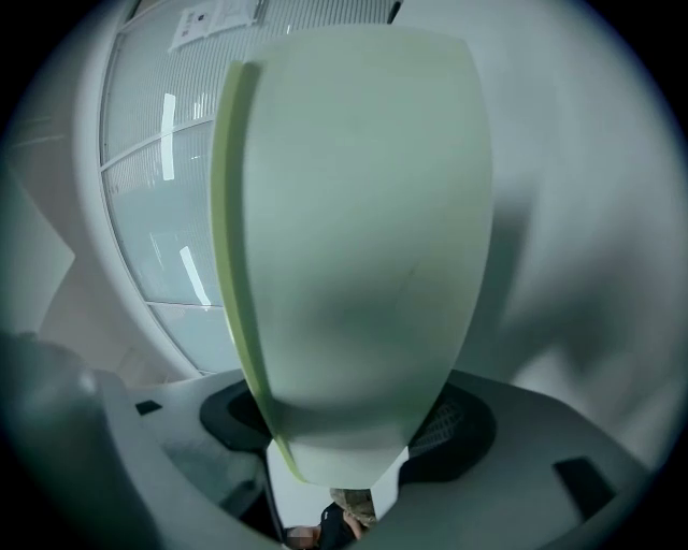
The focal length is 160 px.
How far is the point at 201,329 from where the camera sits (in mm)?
1011

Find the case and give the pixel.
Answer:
[355, 237]

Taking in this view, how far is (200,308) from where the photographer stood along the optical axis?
90.5cm

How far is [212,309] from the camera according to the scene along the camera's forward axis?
929 millimetres

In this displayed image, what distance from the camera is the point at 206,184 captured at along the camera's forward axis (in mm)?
546

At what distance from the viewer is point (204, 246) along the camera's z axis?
0.704 metres

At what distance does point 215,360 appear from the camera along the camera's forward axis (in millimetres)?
1242

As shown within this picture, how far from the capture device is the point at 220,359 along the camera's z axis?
1.238 meters
